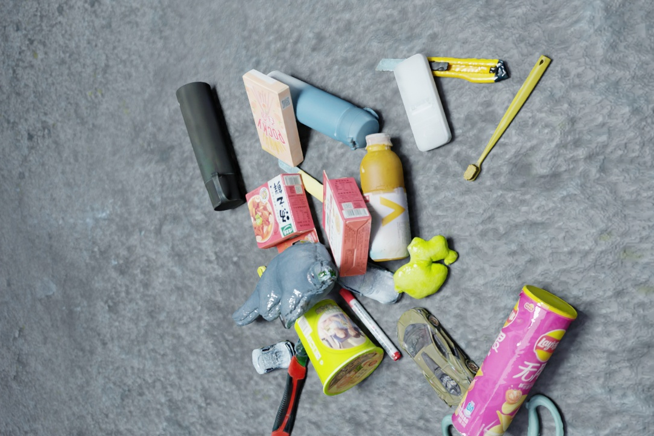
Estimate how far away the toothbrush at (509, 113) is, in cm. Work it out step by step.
Edge pixels: (547, 56), (467, 180)
Actual span parallel to the image plane ≈ 19.8 cm
Span in pixels = √((547 − 467)² + (180 − 56)²) = 148 px
Focal length ≈ 560 px
Depth = focal length × actual span / span in pixels = 560 × 19.8 / 148 = 74.9 cm
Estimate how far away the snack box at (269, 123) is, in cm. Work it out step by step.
Edge pixels: (263, 73), (287, 163)
Actual span parallel to the image plane ≈ 15.6 cm
Span in pixels = √((287 − 263)² + (163 − 73)²) = 93 px
Depth = focal length × actual span / span in pixels = 560 × 15.6 / 93 = 93.9 cm
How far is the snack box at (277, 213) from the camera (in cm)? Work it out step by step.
Edge pixels: (270, 179), (289, 246)
Actual span parallel to the image plane ≈ 12.1 cm
Span in pixels = √((289 − 270)² + (246 − 179)²) = 70 px
Depth = focal length × actual span / span in pixels = 560 × 12.1 / 70 = 96.8 cm
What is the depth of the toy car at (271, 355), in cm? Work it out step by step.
Edge pixels: (252, 362), (295, 352)
Actual span parallel to the image plane ≈ 8.1 cm
Span in pixels = √((295 − 252)² + (362 − 352)²) = 44 px
Depth = focal length × actual span / span in pixels = 560 × 8.1 / 44 = 103.1 cm
